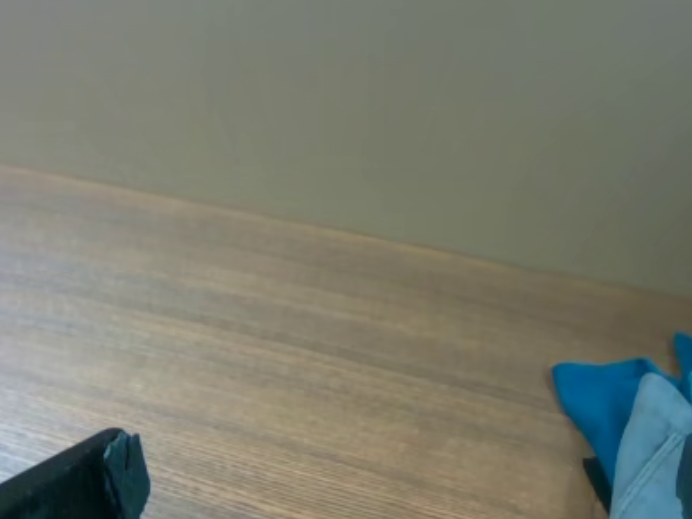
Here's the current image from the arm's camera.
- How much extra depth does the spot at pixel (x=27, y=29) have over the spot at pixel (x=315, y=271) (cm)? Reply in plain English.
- The spot at pixel (x=27, y=29) sits deeper in the scene than the spot at pixel (x=315, y=271), by 9.7 centimeters.
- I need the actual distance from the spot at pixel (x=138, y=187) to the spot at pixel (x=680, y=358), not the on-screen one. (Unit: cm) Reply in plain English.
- In the real scene, the spot at pixel (x=138, y=187) and the spot at pixel (x=680, y=358) are separated by 60.9 centimeters, point to point.
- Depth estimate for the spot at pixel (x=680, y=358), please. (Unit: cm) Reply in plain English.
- The z-distance from the camera to the spot at pixel (x=680, y=358) is 46.3 centimeters.
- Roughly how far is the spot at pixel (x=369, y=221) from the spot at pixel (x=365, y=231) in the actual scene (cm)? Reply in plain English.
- The direct distance between the spot at pixel (x=369, y=221) and the spot at pixel (x=365, y=231) works out to 1.4 centimeters.
